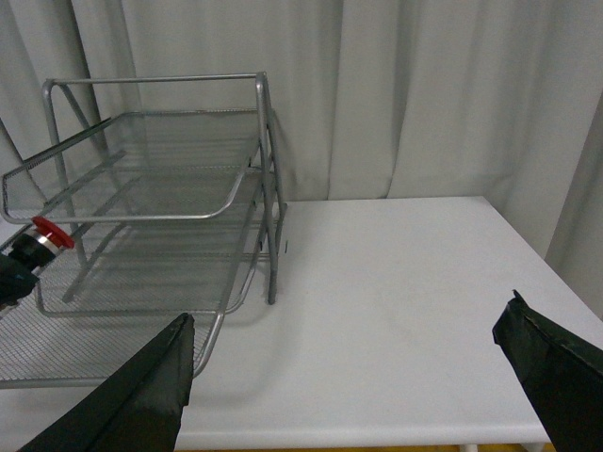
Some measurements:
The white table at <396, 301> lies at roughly 48.3 cm from the camera.
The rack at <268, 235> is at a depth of 52.6 cm.
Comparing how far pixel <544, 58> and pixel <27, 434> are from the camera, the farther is pixel <544, 58>.
